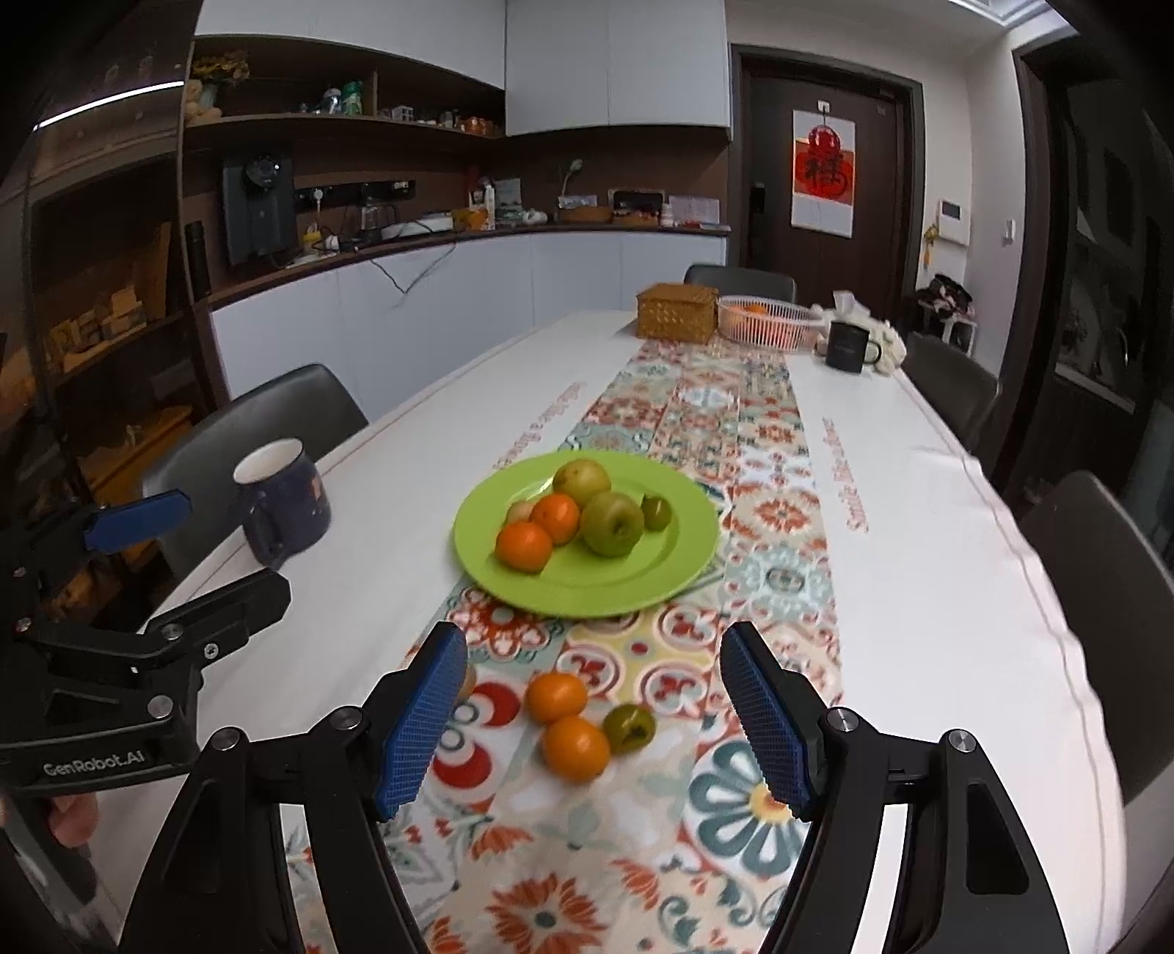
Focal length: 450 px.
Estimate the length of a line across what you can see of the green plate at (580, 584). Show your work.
True span ≈ 21.5 cm
Edges: (453, 534), (718, 534)
Span in the image = 718 - 453 = 265 px
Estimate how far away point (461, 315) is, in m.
1.489
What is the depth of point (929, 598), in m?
0.307
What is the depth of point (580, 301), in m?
1.964
